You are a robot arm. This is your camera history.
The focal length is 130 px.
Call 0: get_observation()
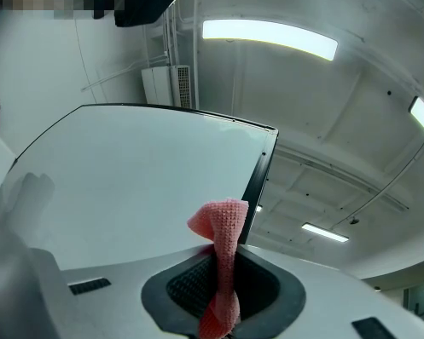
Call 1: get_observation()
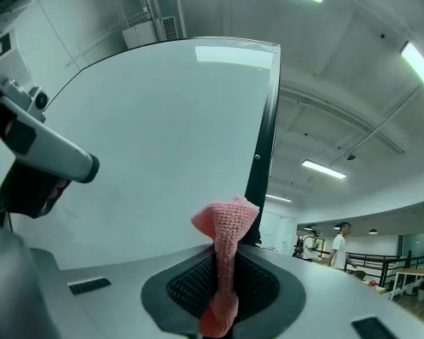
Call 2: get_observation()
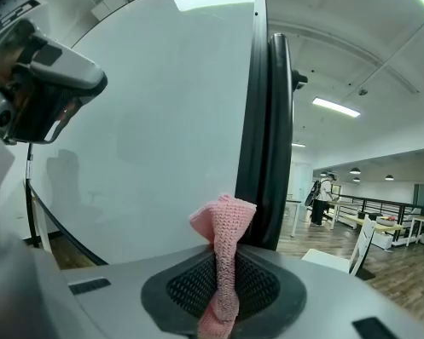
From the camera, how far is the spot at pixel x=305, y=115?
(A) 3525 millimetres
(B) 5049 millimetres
(A) 3525 millimetres
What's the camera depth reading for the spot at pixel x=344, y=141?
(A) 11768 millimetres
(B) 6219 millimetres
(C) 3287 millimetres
(C) 3287 millimetres
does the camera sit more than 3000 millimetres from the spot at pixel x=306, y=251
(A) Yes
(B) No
(B) No
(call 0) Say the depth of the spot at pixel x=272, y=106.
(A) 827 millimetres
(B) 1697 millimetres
(B) 1697 millimetres
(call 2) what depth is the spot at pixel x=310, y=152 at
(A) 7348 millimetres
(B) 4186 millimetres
(B) 4186 millimetres
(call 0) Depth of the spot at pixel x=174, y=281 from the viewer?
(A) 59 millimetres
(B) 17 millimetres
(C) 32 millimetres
(A) 59 millimetres
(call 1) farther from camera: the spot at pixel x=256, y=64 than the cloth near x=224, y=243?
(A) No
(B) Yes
(B) Yes
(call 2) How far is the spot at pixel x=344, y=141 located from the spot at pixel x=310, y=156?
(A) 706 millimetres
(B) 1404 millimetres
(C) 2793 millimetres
(B) 1404 millimetres
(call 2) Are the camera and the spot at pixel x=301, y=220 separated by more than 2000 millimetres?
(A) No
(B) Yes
(B) Yes
